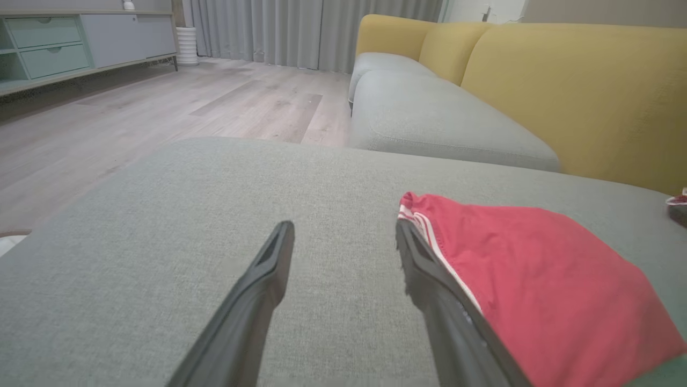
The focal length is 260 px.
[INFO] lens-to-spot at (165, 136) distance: 1.31 m
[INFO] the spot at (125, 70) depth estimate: 2.40 m
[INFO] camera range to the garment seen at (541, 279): 0.22 m
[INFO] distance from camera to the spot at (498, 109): 1.10 m
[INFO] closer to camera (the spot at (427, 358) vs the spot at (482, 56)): the spot at (427, 358)
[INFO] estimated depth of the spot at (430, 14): 3.12 m
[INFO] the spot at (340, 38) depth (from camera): 3.29 m
